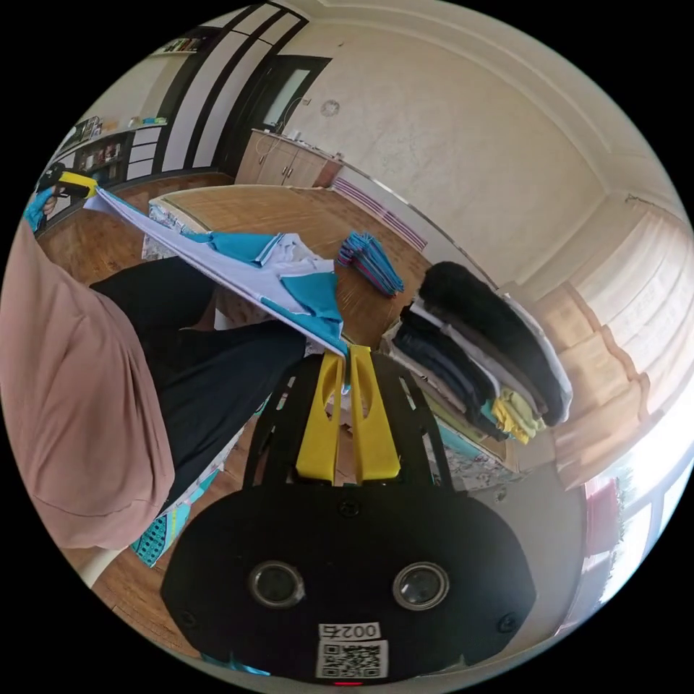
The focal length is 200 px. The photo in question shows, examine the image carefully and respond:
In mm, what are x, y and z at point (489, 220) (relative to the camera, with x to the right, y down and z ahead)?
(1713, -1584, 1822)

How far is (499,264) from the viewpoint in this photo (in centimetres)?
208.3

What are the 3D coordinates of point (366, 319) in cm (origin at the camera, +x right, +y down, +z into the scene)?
(7.3, -13.6, 86.4)

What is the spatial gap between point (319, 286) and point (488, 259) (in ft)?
8.30

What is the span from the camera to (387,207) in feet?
7.18

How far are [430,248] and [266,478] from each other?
9.408ft

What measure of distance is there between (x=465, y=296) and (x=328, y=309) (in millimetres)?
454

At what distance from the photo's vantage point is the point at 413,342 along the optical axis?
0.59m

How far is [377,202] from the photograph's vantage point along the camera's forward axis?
7.142ft

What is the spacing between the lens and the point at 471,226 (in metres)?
1.96

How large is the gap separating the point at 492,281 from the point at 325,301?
8.655 ft

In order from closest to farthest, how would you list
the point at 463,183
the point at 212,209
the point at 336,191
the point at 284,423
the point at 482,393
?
the point at 284,423, the point at 482,393, the point at 212,209, the point at 463,183, the point at 336,191

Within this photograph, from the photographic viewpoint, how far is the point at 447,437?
32.97 inches

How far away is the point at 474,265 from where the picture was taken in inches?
88.05

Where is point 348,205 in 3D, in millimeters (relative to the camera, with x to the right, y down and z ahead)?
(-14, -1651, 1970)

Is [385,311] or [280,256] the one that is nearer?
[280,256]

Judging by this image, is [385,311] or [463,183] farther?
[463,183]

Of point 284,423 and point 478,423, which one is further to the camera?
point 478,423

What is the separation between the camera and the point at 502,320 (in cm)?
47.3

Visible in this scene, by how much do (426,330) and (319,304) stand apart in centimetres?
37.7

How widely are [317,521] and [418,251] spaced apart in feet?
9.25

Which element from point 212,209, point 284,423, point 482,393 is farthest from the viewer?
point 212,209

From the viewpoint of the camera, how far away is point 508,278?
2132mm
